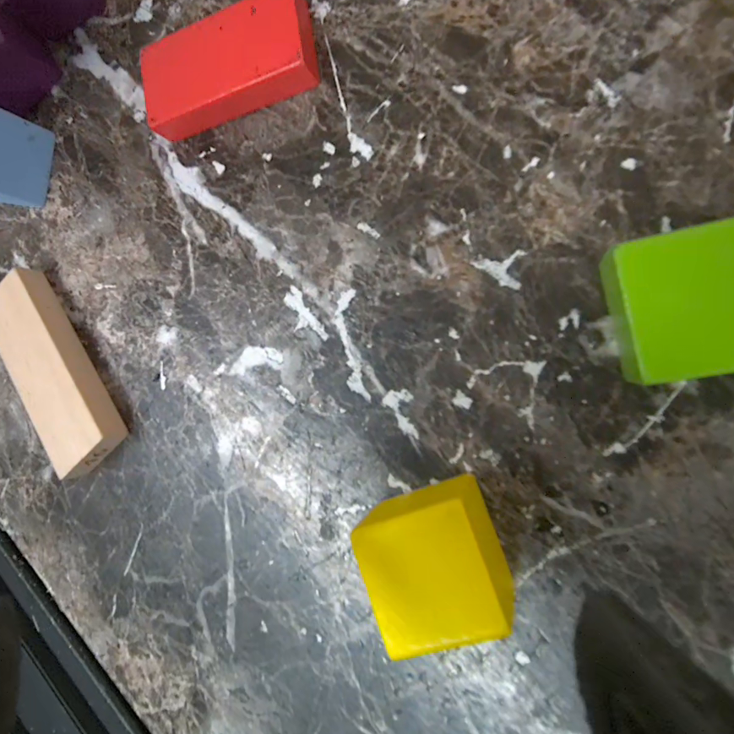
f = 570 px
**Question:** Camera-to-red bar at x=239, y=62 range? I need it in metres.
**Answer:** 0.186

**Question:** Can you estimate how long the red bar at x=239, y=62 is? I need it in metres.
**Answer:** 0.062

